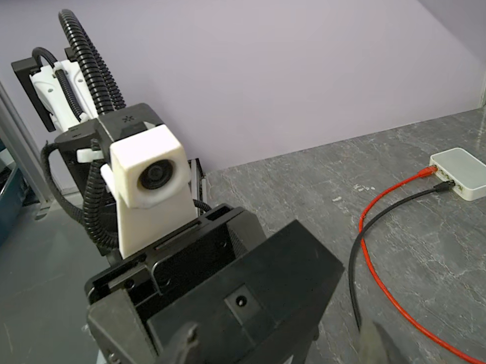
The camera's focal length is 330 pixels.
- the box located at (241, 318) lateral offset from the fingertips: Left: 1.2 cm
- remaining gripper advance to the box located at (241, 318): 1.5 cm
